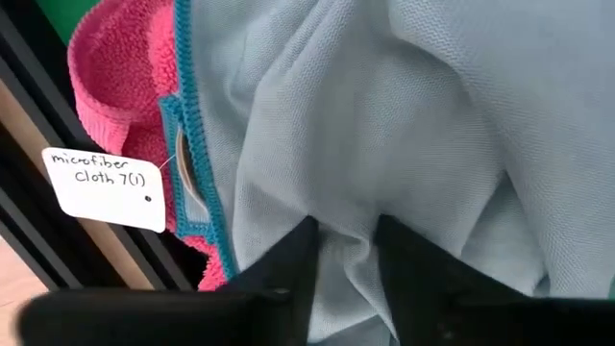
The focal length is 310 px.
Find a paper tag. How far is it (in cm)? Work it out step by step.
Pixel: (108, 185)
Opposite edges: (50, 178), (164, 198)
Span in pixels = √((164 - 50)² + (198 - 178)²) = 116 px
Physical span ≈ 5.1 cm
Depth = focal length · physical span / span in pixels = 310 · 5.1 / 116 = 13.6 cm
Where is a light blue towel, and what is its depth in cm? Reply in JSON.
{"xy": [415, 110], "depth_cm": 10.1}
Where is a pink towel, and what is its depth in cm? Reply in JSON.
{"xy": [122, 66], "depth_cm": 11.3}
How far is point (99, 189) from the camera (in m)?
0.13
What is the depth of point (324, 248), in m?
0.11
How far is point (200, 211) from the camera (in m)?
0.13
